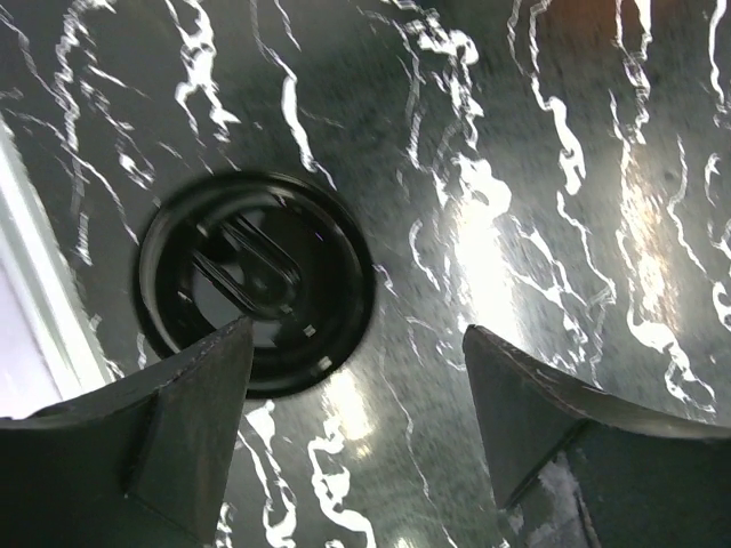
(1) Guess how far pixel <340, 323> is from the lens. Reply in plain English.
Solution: Close to 25.9 centimeters.
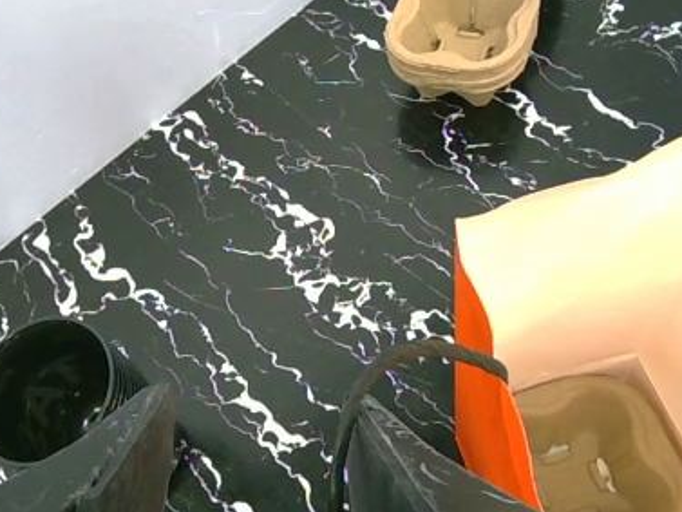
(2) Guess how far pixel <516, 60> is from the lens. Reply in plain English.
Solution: Close to 54.6 centimeters.
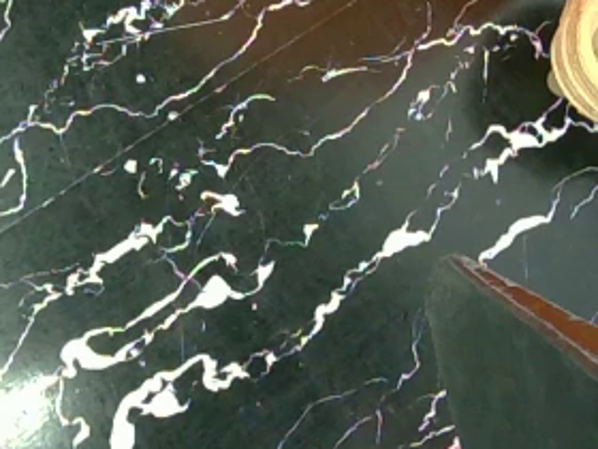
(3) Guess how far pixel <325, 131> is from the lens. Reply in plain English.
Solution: Close to 47.2 centimeters.
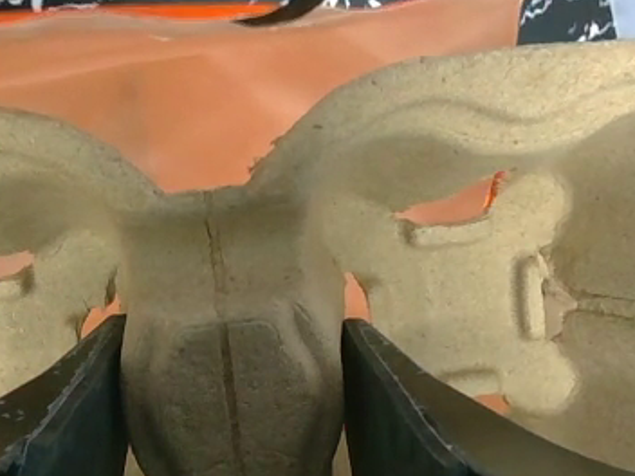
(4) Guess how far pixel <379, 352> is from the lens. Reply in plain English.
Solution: Close to 12.0 centimeters.
